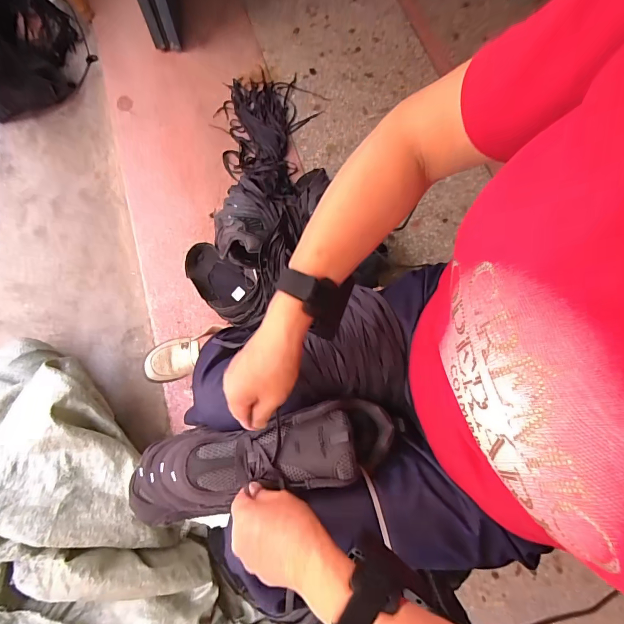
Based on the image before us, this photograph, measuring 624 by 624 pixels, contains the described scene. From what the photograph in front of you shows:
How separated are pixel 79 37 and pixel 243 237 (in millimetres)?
1109

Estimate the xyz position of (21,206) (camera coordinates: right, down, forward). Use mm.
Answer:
(-826, -301, 1047)

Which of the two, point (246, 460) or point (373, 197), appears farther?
point (246, 460)

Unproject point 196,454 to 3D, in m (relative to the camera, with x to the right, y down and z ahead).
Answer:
(-0.128, 0.157, 0.405)

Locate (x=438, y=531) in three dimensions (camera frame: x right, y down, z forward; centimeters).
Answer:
(13.3, 23.1, 38.6)

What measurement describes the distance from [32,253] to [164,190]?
0.398 m

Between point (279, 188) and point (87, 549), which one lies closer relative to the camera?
point (87, 549)

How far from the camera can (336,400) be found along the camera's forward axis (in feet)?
1.410

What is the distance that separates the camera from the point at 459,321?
0.241 metres

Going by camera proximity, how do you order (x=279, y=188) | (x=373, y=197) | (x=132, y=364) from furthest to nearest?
(x=279, y=188) → (x=132, y=364) → (x=373, y=197)

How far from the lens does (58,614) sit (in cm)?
64.9

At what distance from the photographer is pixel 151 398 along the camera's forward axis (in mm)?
896

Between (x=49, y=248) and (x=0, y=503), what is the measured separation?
0.669 metres

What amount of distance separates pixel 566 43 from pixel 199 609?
87.9 centimetres

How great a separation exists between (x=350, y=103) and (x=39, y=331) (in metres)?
1.123

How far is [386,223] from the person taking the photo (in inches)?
12.46

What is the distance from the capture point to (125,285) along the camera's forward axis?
979 mm

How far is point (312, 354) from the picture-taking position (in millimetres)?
430

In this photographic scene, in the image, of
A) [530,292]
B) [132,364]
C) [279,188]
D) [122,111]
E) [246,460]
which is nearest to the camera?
[530,292]

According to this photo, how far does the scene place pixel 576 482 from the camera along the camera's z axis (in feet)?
0.555

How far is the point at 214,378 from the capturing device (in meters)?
0.453

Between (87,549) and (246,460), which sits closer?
(246,460)

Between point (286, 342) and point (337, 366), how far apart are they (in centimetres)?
13.0
